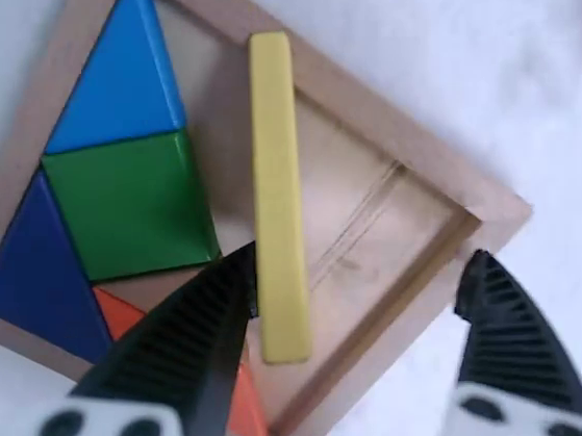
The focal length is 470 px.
Question: How far from the camera would you say the square wooden tray seen at (431, 181) is?
A. 12.0cm
B. 6.3cm
Answer: A. 12.0cm

Question: What depth does the camera see the dark blue triangle seen at (30, 270) at?
A. 7.5cm
B. 23.6cm
C. 13.3cm
D. 4.3cm
Answer: C. 13.3cm

Question: What is the Euclidean distance between the light blue triangle seen at (124, 75) and the dark blue triangle seen at (30, 270)?
A. 6.2cm
B. 3.5cm
C. 18.6cm
D. 10.7cm
Answer: A. 6.2cm

Question: In terms of distance from the camera, does the spot at (481, 131) exceed the spot at (271, 229)?
A. No
B. Yes
Answer: B. Yes

Question: Looking at this photo, what's the depth of the green square seen at (124, 204)?
A. 12.3cm
B. 6.0cm
C. 1.4cm
D. 2.9cm
Answer: A. 12.3cm

Question: i need the depth for the light blue triangle seen at (124, 75)
A. 11.3cm
B. 5.3cm
Answer: A. 11.3cm

Question: What's the distance to the spot at (339, 92) from the camera position?
A. 11.3cm
B. 21.4cm
Answer: A. 11.3cm

Question: From this vantage point, how far off is the spot at (506, 144)?
A. 6.9cm
B. 11.9cm
Answer: B. 11.9cm

